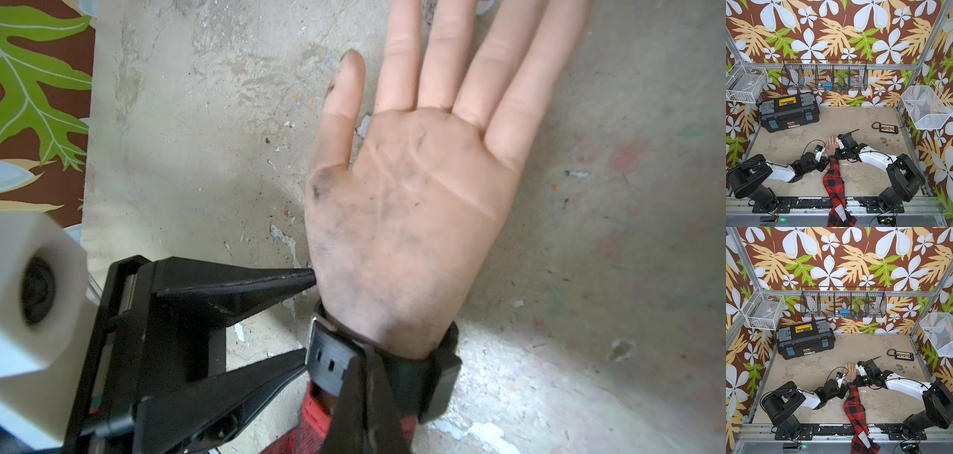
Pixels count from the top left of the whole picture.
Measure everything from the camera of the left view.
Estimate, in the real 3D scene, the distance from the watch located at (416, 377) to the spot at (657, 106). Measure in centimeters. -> 13.5
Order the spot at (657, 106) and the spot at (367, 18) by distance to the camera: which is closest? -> spot at (657, 106)
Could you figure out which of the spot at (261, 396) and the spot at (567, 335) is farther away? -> spot at (261, 396)
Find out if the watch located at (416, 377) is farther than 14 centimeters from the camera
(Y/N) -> N
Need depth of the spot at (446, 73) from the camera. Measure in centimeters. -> 10.5
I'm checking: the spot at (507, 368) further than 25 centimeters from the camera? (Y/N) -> N
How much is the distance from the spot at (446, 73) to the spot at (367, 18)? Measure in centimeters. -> 9.0
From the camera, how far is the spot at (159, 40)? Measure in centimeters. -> 29.6
